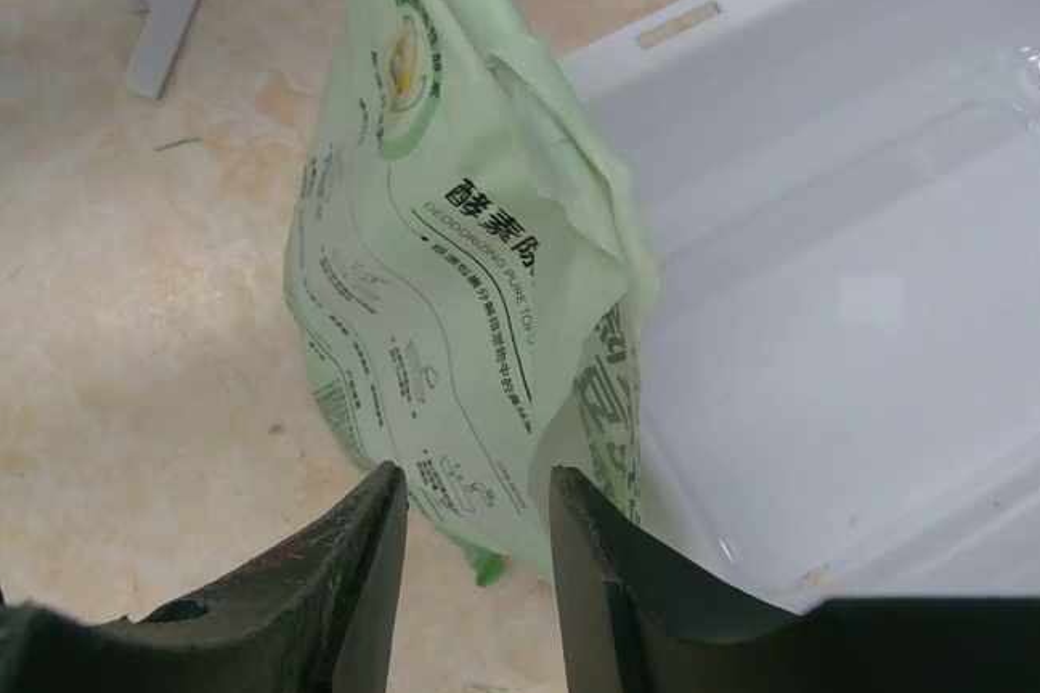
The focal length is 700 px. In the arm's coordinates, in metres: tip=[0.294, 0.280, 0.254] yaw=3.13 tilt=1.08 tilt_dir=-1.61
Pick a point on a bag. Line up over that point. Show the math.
Bag: pixel (472, 275)
Going straight down, the gripper lands at: (466, 502)
Error right in the picture ≈ -0.001 m
Error up in the picture ≈ 0.067 m
Picture right, in the arm's axes = (cos(yaw), sin(yaw)) = (cos(3.13), sin(3.13)) = (-1.000, 0.012)
Picture up, in the arm's axes = (-sin(yaw), cos(yaw)) = (-0.012, -1.000)
Move = error right × picture right + error up × picture up = -0.001 × (-1.000, 0.012) + 0.067 × (-0.012, -1.000) = (0.000, -0.067) m
Goal = tip + move = (0.294, 0.280) + (0.000, -0.067) = (0.294, 0.213) m
Distance to move = √(0.000² + (-0.067)²) = 0.067 m
Lined up before moving (within 0.02 m)? 0.067 ≥ 0.02, so no
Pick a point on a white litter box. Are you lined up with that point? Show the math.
White litter box: pixel (897, 151)
Going straight down, the gripper lands at: (466, 502)
Error right in the picture ≈ 0.264 m
Error up in the picture ≈ 0.219 m
Picture right, in the arm's axes = (cos(yaw), sin(yaw)) = (cos(3.13), sin(3.13)) = (-1.000, 0.012)
Picture up, in the arm's axes = (-sin(yaw), cos(yaw)) = (-0.012, -1.000)
Move = error right × picture right + error up × picture up = 0.264 × (-1.000, 0.012) + 0.219 × (-0.012, -1.000) = (-0.267, -0.216) m
Goal = tip + move = (0.294, 0.280) + (-0.267, -0.216) = (0.027, 0.064) m
Distance to move = √((-0.267)² + (-0.216)²) = 0.343 m
Lined up (within 0.02 m)? 0.343 ≥ 0.02, so no
